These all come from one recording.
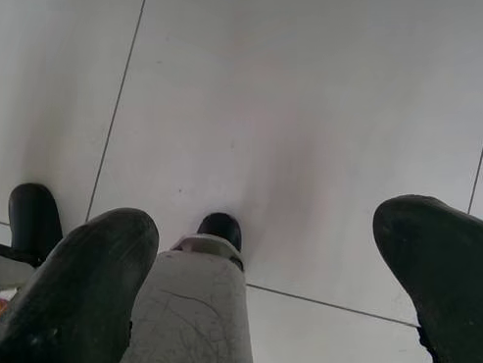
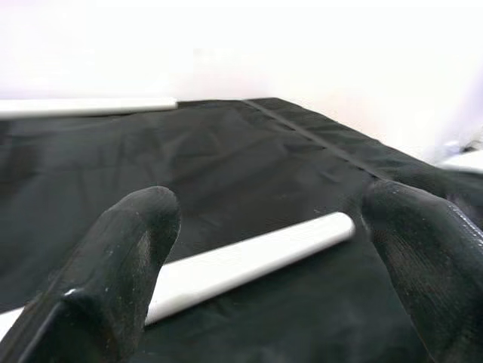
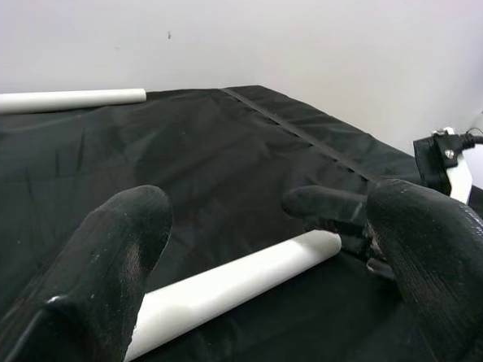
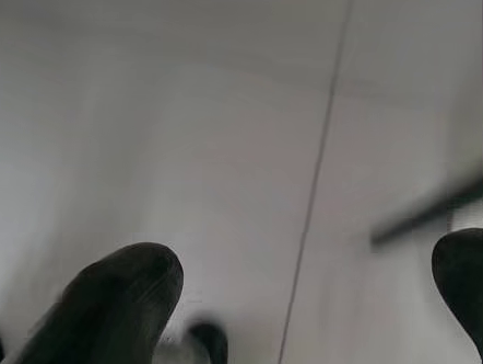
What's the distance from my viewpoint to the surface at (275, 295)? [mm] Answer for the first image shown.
The surface at (275, 295) sits about 604 millimeters away.
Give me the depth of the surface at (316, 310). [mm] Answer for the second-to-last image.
About 239 millimeters.
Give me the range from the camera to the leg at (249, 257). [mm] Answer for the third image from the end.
It's 244 millimeters away.
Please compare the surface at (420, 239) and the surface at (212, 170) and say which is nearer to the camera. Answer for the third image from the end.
Going with the surface at (420, 239).
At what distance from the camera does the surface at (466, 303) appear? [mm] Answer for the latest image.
I'd say 86 millimeters.
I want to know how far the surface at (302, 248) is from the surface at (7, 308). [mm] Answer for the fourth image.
410 millimeters or so.
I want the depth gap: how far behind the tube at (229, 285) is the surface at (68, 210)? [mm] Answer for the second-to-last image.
I'd say 96 millimeters.
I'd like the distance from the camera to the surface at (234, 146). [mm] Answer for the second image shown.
Maybe 500 millimeters.
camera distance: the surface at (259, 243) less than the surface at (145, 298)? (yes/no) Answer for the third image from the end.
no
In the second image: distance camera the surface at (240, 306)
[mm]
Looks like 225 millimeters.
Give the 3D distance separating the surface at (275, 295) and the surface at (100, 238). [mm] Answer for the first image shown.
555 millimeters
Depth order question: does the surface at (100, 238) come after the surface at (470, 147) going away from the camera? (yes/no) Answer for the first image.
no
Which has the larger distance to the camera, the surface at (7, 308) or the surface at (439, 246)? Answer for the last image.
It would be the surface at (7, 308).
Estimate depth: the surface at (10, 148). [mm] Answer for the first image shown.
About 601 millimeters.
